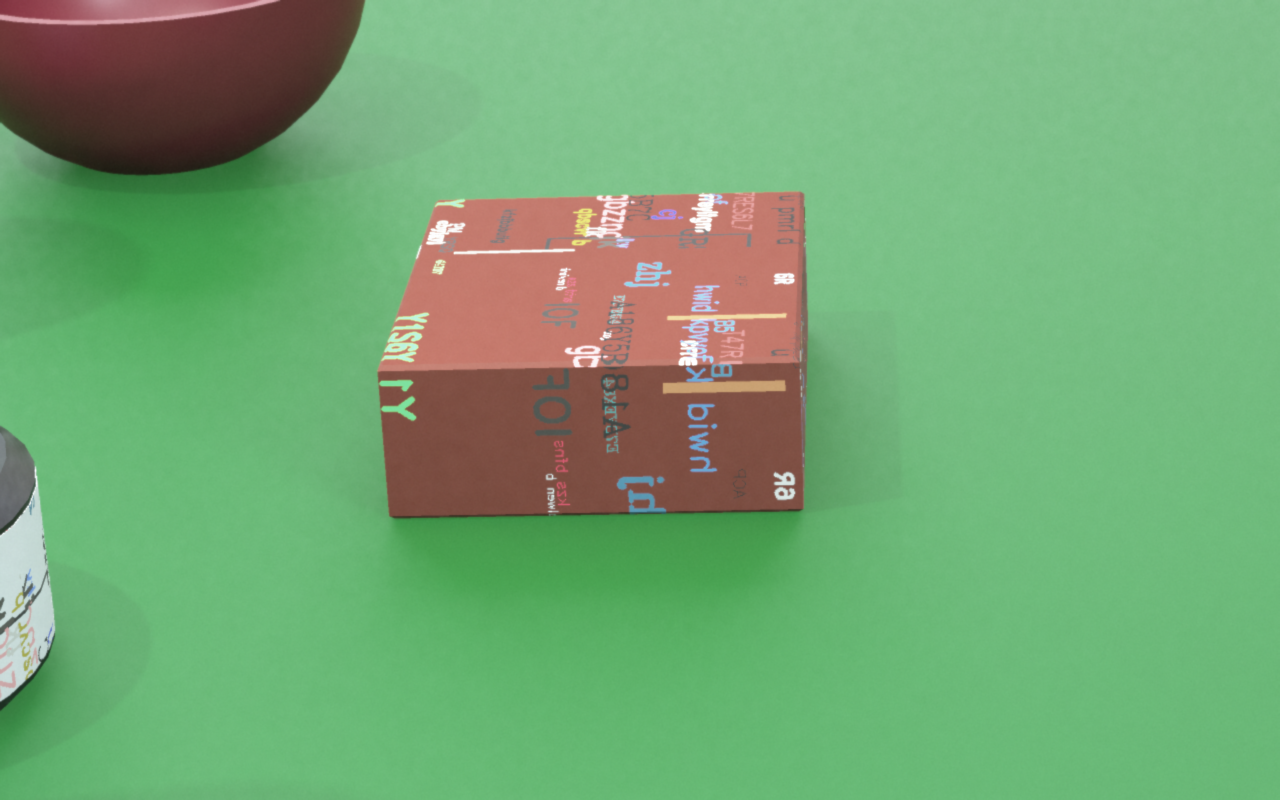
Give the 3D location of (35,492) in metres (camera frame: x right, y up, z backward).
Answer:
(-0.093, -0.014, -0.508)

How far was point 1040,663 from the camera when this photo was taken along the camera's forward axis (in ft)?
1.653

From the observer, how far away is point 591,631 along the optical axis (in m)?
0.521

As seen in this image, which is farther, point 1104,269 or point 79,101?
point 79,101

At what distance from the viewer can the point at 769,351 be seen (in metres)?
0.552

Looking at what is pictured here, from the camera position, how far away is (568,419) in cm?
55.5

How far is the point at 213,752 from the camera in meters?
0.489

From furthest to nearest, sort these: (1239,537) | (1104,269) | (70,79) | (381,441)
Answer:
1. (70,79)
2. (1104,269)
3. (381,441)
4. (1239,537)

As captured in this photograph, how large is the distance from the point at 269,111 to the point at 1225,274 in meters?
0.217

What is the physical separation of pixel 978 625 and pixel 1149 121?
261mm

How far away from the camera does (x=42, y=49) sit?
709 mm

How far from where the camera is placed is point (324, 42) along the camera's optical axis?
73.2cm

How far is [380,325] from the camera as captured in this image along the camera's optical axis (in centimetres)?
65.1

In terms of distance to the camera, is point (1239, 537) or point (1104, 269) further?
point (1104, 269)

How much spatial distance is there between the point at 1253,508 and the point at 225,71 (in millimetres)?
268

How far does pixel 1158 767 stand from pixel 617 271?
0.161 metres

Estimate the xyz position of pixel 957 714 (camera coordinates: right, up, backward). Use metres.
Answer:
(0.047, -0.047, -0.490)

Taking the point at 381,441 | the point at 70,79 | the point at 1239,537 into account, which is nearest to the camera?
the point at 1239,537

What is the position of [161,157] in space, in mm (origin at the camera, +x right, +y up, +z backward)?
(-107, 54, -733)

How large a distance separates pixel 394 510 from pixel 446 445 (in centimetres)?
1.5

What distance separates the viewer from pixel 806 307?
625 mm
